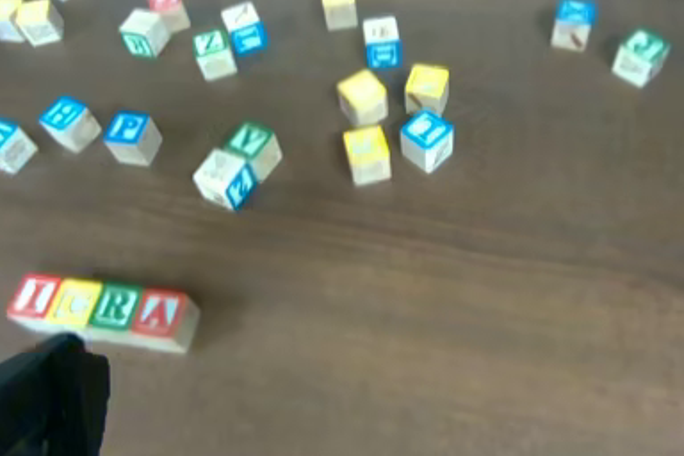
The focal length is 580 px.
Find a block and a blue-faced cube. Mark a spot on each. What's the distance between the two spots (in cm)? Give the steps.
Block: at (70, 123), depth ≈ 48.1 cm
Blue-faced cube: at (4, 145), depth ≈ 47.2 cm
Gap in the image plane ≈ 5.3 cm
Depth gap = 48.1 − 47.2 = 0.9 cm
Distance = √(gap in the image plane² + depth gap²) = √(5.3² + 0.9²) = 5.4 cm
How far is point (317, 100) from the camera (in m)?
0.512
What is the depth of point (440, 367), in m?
0.370
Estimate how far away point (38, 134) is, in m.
0.514
